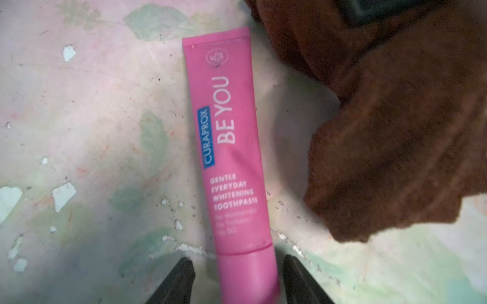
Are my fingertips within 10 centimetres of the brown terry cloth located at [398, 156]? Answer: Yep
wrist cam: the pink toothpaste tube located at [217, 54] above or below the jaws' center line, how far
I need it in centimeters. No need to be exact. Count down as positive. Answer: -10
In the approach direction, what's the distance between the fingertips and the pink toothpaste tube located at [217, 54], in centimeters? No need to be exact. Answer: 6
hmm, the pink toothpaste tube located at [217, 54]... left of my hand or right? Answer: left
